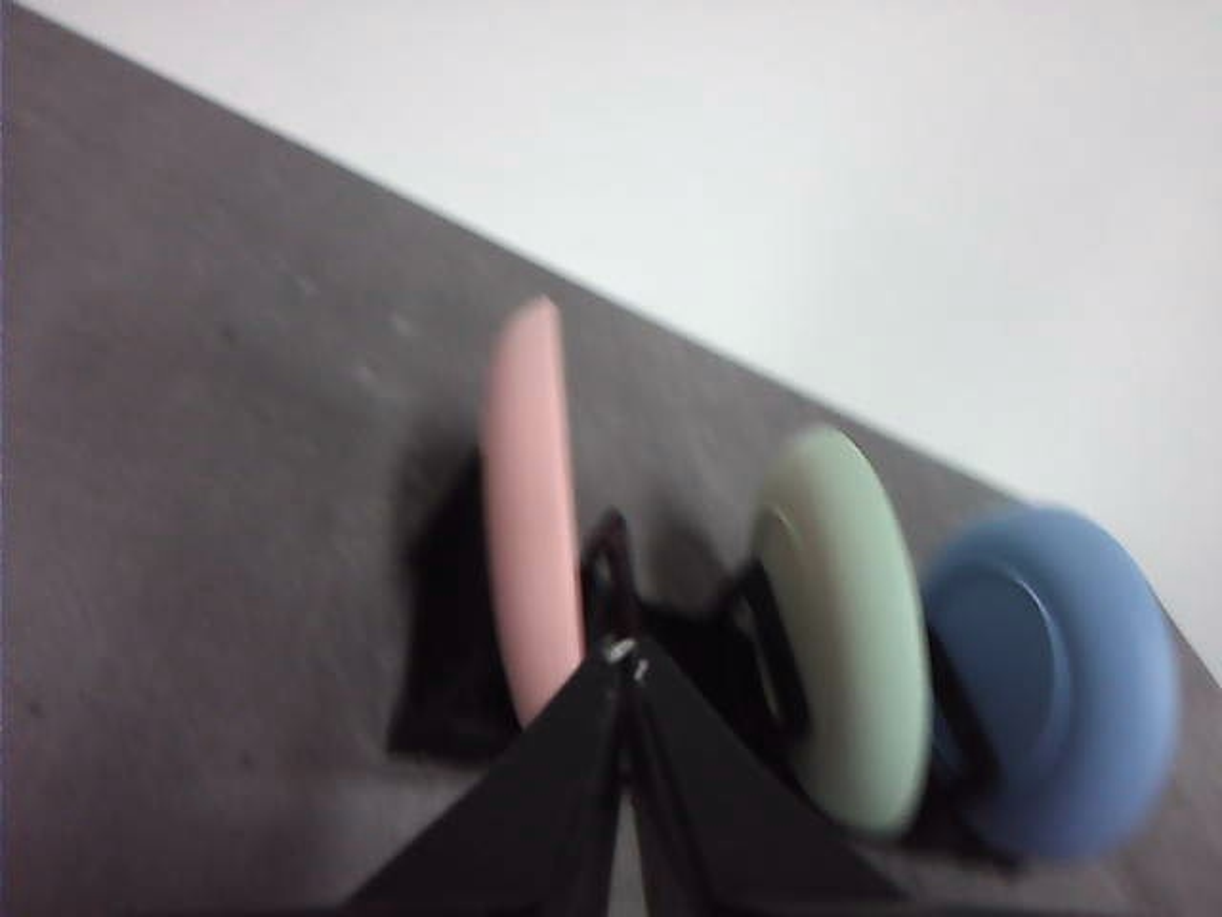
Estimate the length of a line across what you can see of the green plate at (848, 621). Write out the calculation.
Real size ≈ 18.0 cm
Edge pixels: (809, 431), (885, 835)
Size in the image = sqrt((885 - 809)^2 + (835 - 431)^2) = 411 px
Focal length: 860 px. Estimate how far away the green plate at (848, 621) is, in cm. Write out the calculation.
Distance from the camera = focal length * real size / size in the image = 860 * 18.0 / 411 = 37.7 cm
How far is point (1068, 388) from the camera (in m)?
0.937
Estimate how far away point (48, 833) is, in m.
0.274
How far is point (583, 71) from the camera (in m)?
0.685
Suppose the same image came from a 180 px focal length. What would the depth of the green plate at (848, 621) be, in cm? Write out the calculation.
Distance from the camera = focal length * real size / size in the image = 180 * 18.0 / 411 = 7.9 cm
